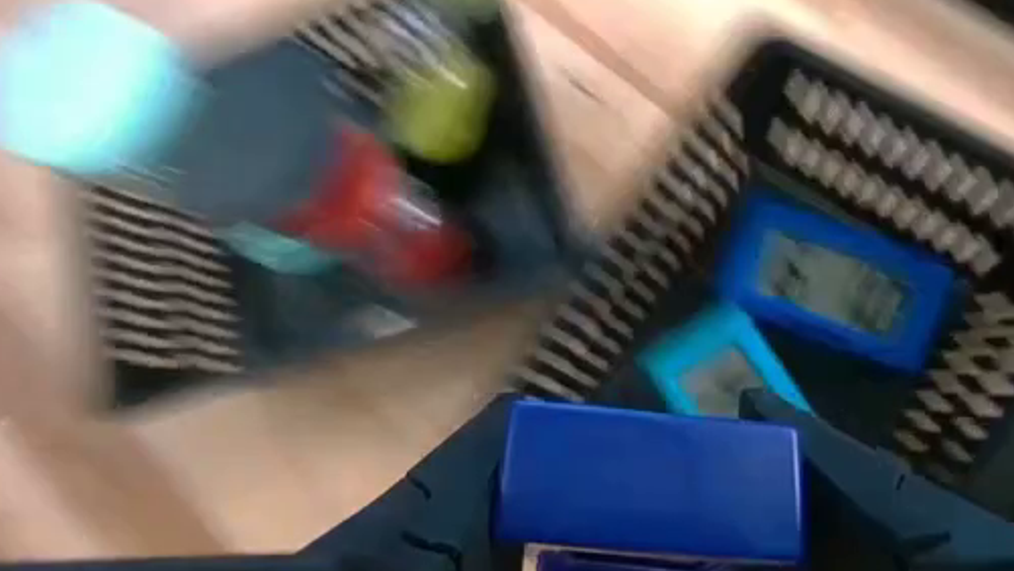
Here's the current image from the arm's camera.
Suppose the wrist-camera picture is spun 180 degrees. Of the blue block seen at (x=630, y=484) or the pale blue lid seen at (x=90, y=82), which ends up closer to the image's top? the blue block
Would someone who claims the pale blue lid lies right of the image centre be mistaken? yes
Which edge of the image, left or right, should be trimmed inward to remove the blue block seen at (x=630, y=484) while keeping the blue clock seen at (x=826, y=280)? left
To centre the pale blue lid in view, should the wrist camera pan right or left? left
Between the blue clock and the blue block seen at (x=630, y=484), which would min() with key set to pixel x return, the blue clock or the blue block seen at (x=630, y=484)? the blue block
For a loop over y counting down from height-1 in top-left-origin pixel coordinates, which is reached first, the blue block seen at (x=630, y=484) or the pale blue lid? the blue block
